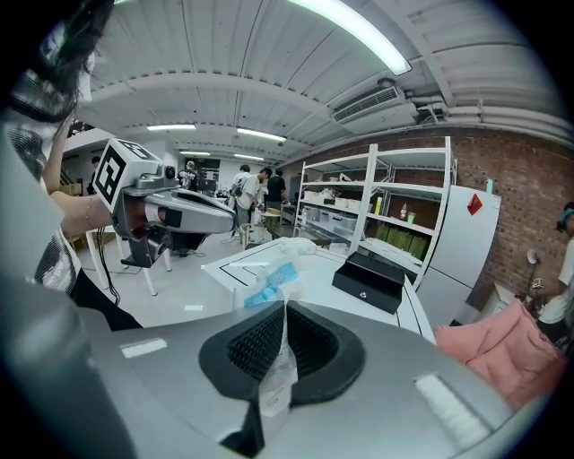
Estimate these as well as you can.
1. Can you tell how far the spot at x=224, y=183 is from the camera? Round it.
18 ft.
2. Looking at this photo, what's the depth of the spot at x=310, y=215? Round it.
10 ft.
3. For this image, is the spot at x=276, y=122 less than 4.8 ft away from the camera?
Nope.
